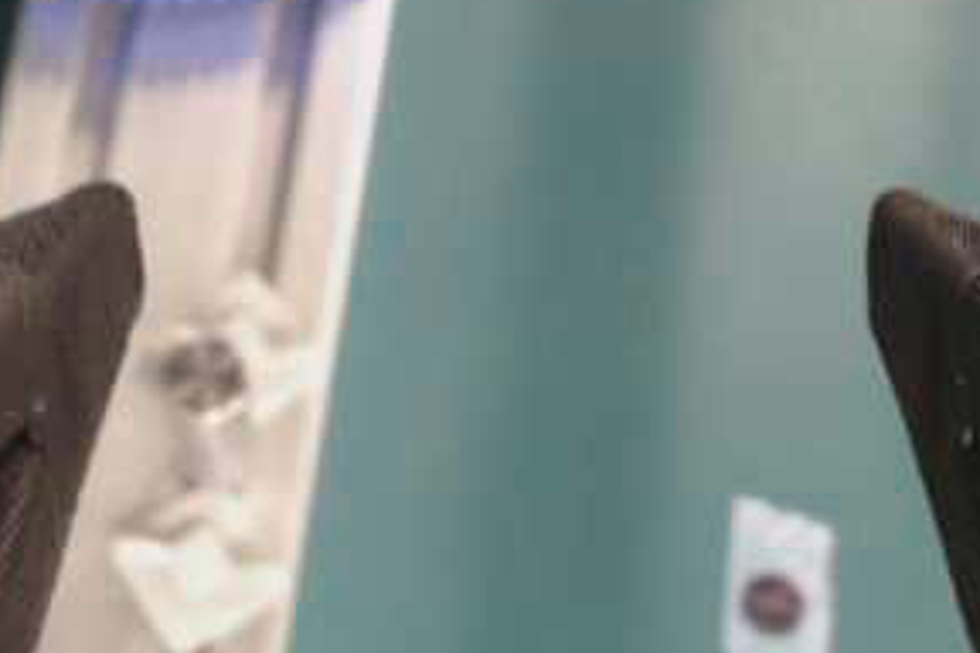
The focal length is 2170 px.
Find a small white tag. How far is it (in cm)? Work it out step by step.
Pixel: (777, 617)
Edges: (725, 593), (830, 602)
Apparent span = √((830 − 725)² + (602 − 593)²) = 105 px
Real span ≈ 1.7 cm
Depth = focal length × real span ÷ apparent span = 2170 × 1.7 ÷ 105 = 35.1 cm
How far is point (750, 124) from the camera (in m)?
0.39
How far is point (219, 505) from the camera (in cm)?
31.6
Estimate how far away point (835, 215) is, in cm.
38.5
